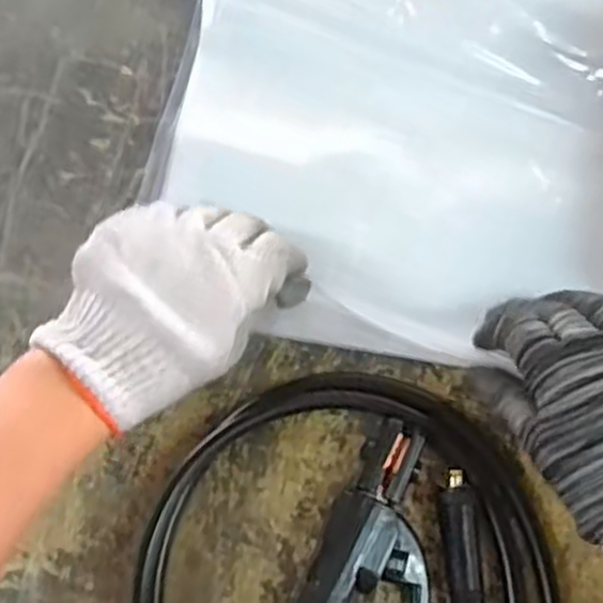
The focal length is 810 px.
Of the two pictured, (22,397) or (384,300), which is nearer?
(22,397)

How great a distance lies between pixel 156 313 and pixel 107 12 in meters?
0.256

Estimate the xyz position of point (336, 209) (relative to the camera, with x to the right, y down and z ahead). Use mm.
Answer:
(20, -51, 468)

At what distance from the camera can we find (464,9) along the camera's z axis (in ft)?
1.601

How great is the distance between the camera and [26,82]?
520 mm

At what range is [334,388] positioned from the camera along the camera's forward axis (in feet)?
1.502

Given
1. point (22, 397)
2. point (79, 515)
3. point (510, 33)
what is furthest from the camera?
point (510, 33)

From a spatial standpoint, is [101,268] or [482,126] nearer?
[101,268]

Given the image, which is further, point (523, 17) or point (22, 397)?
point (523, 17)

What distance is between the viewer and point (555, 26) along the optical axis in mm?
486

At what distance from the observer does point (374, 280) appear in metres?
0.462

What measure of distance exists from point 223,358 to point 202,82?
190 millimetres

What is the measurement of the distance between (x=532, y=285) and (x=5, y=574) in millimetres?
333

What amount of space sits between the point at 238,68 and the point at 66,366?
0.222 m

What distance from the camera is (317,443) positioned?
0.446 metres

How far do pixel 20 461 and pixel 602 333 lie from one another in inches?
10.45

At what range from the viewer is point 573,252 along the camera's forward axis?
1.515ft

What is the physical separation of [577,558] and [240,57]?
34.5 centimetres

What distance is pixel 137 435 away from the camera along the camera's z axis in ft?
1.474

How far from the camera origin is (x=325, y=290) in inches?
18.10

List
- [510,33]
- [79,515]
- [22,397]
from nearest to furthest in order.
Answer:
1. [22,397]
2. [79,515]
3. [510,33]

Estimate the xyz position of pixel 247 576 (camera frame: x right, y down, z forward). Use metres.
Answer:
(-0.029, 0.149, 0.426)

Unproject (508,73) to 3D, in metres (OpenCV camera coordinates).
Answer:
(0.118, -0.129, 0.480)
